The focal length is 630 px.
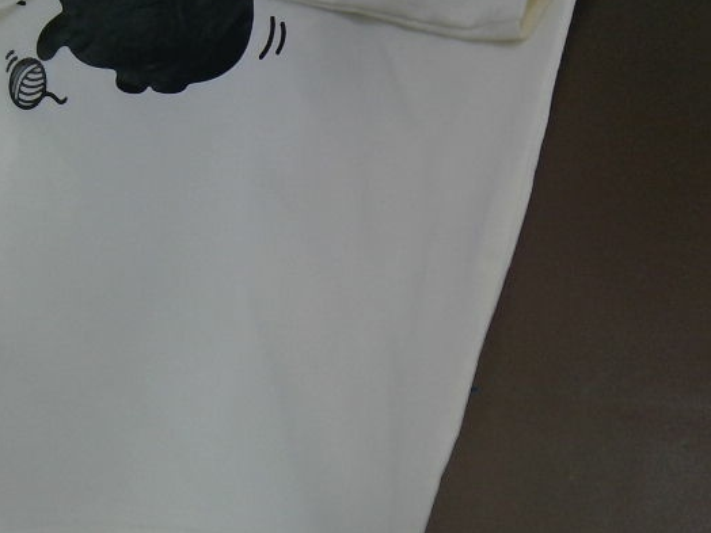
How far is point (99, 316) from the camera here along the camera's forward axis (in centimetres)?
37.8

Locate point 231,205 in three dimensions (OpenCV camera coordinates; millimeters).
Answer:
(-69, -34, 351)

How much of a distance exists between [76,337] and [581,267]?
0.968ft

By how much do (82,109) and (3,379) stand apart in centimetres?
18.0

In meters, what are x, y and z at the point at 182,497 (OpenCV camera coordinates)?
(-0.099, 0.133, 0.355)

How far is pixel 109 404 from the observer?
1.231 feet

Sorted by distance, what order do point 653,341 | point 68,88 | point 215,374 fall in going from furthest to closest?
point 68,88
point 215,374
point 653,341

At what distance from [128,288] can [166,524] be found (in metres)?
0.139

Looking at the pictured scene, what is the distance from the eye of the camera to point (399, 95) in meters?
0.320

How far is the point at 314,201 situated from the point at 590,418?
178mm

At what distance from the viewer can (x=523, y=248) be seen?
30.7cm

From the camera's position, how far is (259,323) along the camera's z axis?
342 mm

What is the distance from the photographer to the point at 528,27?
0.958ft

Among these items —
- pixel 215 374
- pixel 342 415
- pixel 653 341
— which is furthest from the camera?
pixel 215 374

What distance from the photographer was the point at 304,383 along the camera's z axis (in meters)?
0.331

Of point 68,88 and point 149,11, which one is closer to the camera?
point 149,11

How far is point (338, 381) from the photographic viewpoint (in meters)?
0.326

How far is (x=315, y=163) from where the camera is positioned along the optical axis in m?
0.335

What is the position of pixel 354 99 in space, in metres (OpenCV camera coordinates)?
(0.000, -0.086, 0.326)

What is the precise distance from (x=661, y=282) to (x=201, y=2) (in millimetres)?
276

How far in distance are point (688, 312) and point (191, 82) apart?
28.1cm

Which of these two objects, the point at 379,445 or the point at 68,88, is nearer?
the point at 379,445
